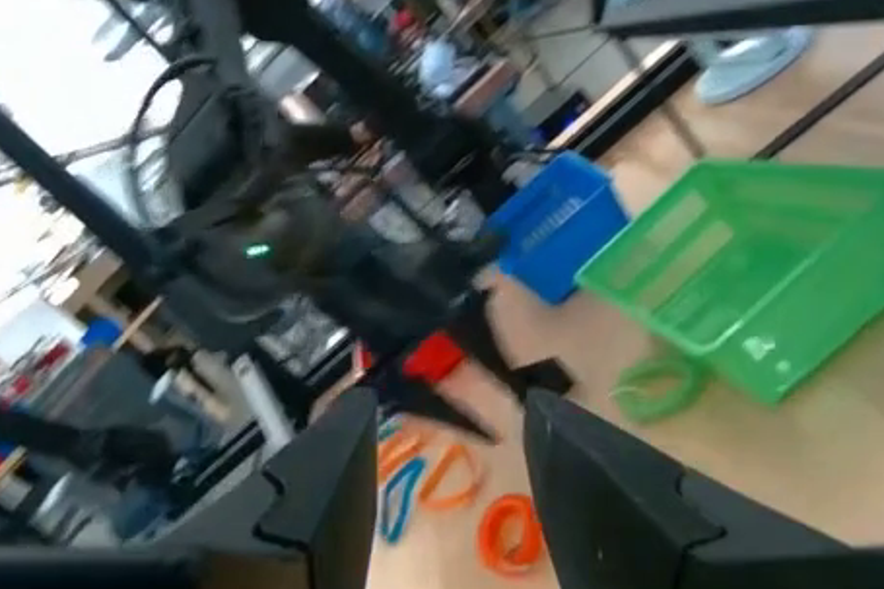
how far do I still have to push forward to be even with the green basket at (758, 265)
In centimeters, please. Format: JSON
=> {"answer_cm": 26.4}
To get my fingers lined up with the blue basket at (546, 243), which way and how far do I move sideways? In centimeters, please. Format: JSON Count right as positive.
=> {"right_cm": 10.3}
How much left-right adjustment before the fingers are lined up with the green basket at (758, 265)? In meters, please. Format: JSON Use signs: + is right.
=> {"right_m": 0.202}
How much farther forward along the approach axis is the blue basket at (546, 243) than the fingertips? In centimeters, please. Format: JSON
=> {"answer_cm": 38.7}
